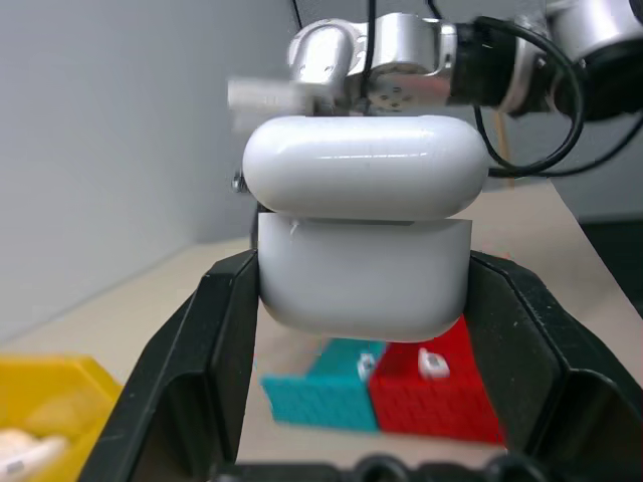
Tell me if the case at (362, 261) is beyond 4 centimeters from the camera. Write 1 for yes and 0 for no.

1

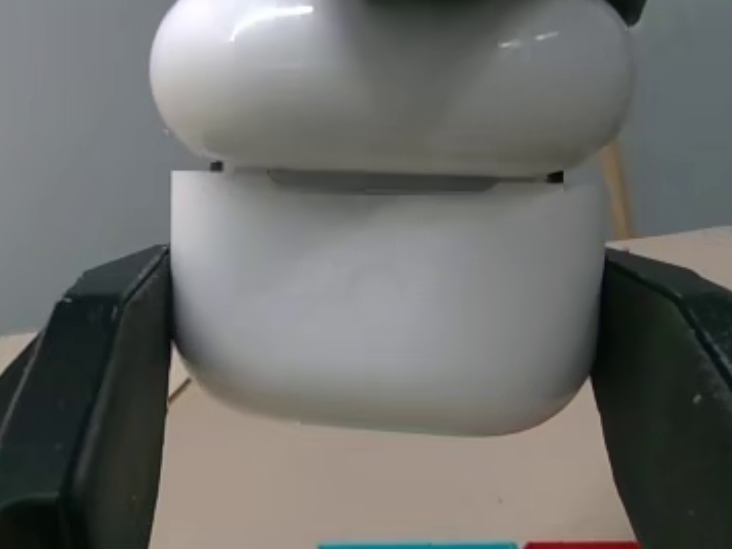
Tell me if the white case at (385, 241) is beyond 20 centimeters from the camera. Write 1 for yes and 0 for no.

0

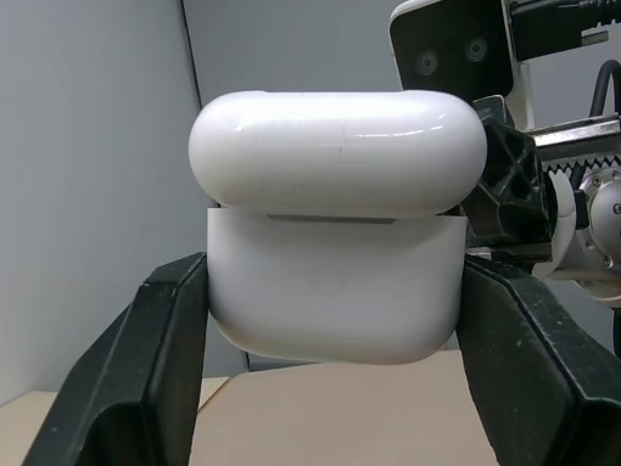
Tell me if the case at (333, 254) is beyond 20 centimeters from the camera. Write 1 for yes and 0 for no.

0

